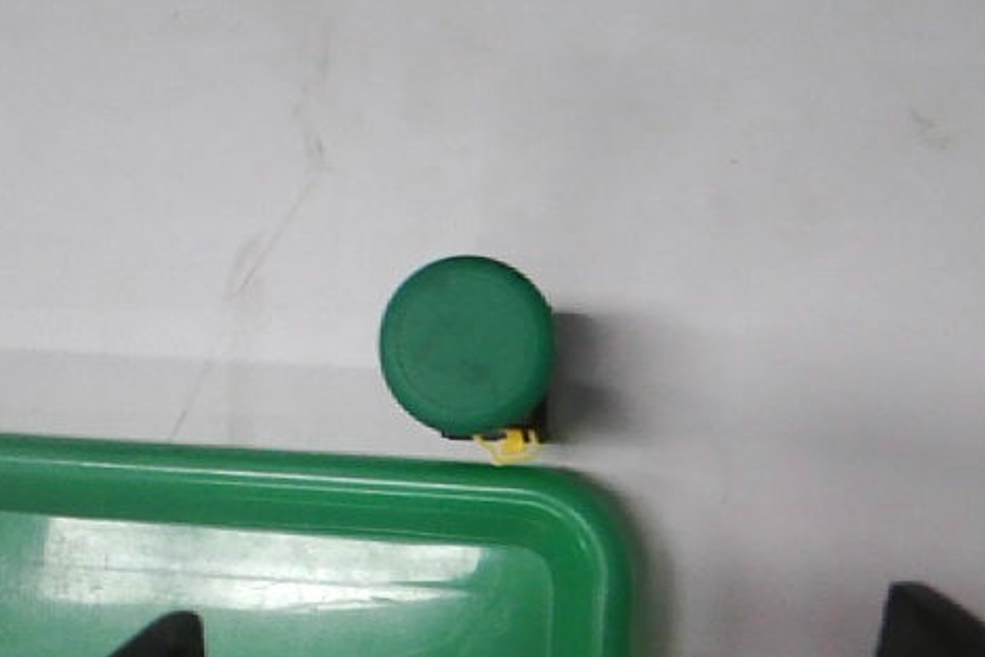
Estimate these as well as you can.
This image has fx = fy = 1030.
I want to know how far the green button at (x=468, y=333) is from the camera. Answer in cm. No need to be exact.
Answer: Approximately 22 centimetres.
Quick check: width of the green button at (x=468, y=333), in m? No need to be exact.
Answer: It's about 0.04 metres across.
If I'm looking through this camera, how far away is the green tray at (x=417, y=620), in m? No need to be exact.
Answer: Depth: 0.29 metres.
